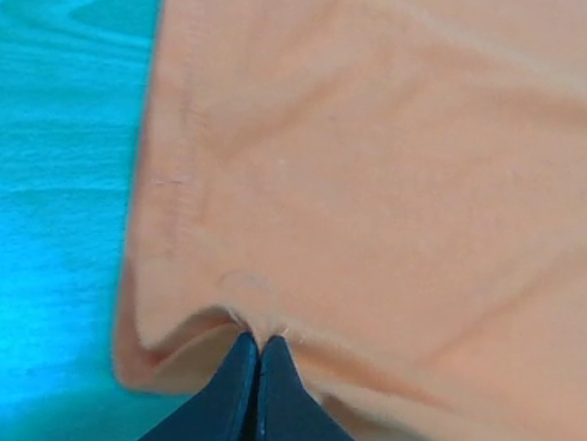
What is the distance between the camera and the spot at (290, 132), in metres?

0.251 metres

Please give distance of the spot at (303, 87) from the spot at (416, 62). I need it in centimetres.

5.5 centimetres

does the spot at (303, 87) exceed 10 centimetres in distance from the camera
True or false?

true

